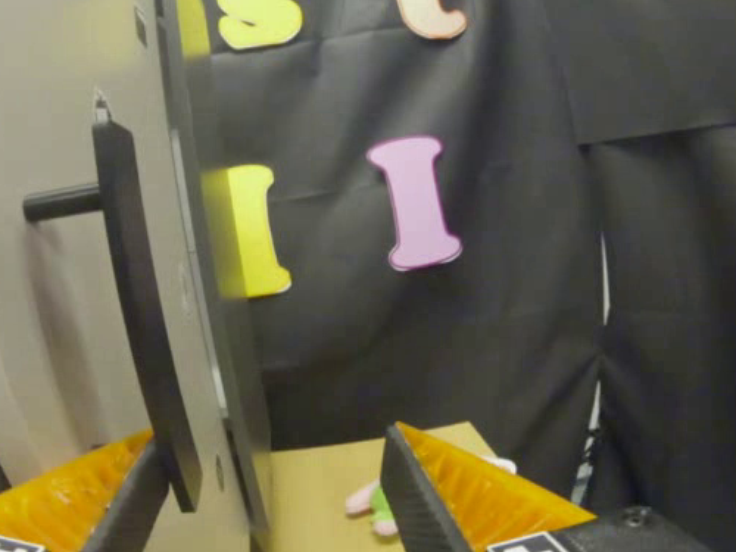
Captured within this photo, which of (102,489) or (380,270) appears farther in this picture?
(380,270)

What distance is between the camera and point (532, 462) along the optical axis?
892 millimetres

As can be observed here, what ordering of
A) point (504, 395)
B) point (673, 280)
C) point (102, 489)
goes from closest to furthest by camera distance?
1. point (102, 489)
2. point (673, 280)
3. point (504, 395)

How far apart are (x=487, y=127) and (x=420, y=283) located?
1.130 ft

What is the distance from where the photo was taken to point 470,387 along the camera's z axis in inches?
32.86

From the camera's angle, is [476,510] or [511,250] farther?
[511,250]

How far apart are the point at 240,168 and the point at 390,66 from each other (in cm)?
35.2

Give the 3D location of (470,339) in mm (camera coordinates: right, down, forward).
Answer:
(185, 127, 823)

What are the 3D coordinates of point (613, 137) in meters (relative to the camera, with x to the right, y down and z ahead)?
(0.465, -0.272, 0.755)

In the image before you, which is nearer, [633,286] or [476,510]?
[476,510]

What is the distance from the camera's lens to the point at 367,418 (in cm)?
80.4

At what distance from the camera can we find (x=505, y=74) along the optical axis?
812mm

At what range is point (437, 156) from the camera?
2.578 ft

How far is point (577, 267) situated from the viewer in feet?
2.782

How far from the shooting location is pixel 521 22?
32.07 inches

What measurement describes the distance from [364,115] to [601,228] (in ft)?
1.687

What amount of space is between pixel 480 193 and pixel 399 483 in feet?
2.440

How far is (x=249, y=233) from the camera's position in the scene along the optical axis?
721mm

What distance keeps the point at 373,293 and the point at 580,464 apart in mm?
684

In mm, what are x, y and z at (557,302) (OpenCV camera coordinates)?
(362, 59, 848)

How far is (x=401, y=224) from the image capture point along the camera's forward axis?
775 millimetres

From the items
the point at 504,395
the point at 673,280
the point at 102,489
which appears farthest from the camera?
the point at 504,395

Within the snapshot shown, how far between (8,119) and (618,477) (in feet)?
3.838
